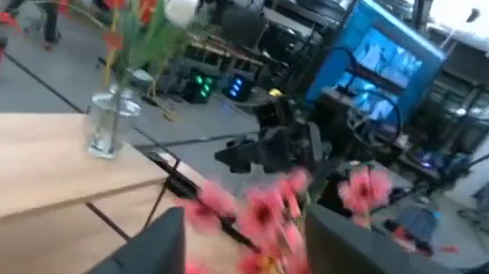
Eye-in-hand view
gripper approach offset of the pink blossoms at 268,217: 0.09 meters
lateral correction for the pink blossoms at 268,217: right
